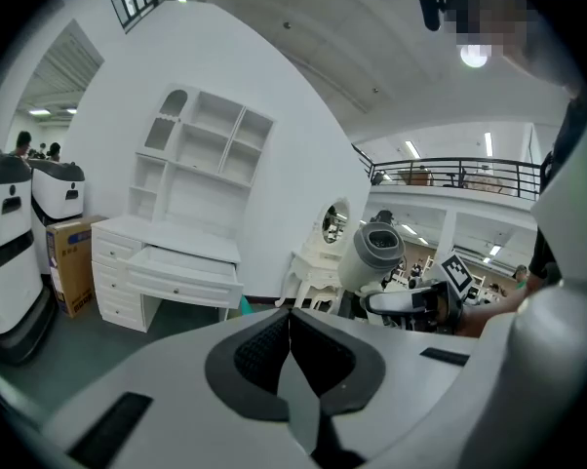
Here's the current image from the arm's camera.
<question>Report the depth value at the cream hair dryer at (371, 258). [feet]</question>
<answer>Around 0.6 feet</answer>
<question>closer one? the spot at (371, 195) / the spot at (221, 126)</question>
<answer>The spot at (221, 126)</answer>
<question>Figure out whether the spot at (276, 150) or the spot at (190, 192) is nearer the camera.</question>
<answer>The spot at (190, 192)</answer>
